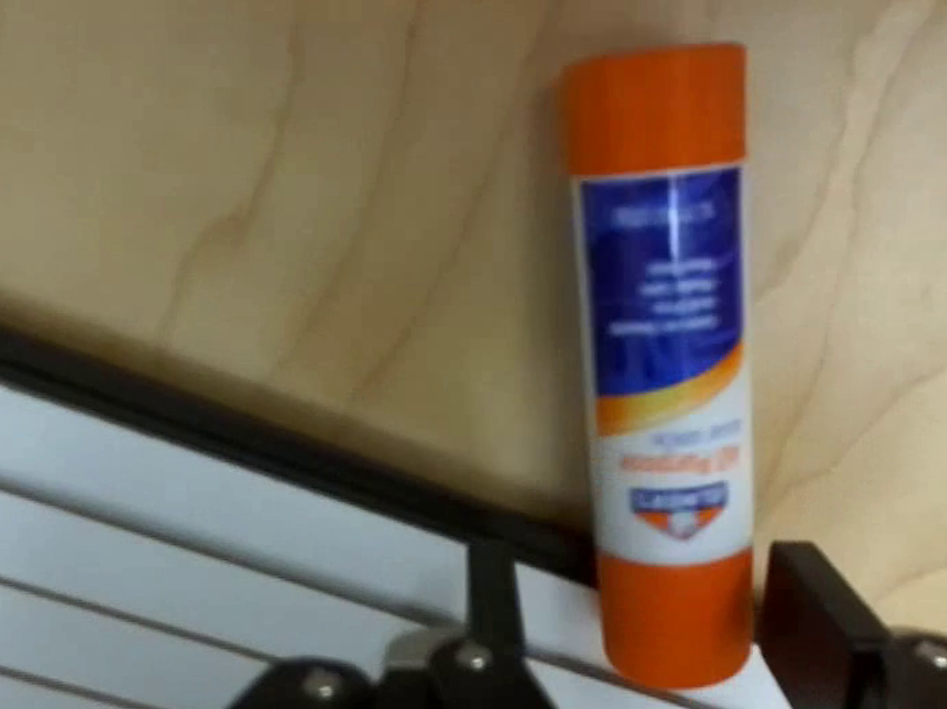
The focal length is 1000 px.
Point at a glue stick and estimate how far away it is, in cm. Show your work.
Pixel: (667, 360)
Edges: (588, 369), (743, 366)
Size in the image = sqrt((743 - 588)**2 + (369 - 366)**2) = 155 px
Real size ~ 2.4 cm
Distance = focal length * real size / size in the image = 1000 * 2.4 / 155 = 15.5 cm
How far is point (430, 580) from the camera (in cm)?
18.1
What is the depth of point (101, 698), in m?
0.18
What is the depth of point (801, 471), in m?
0.20
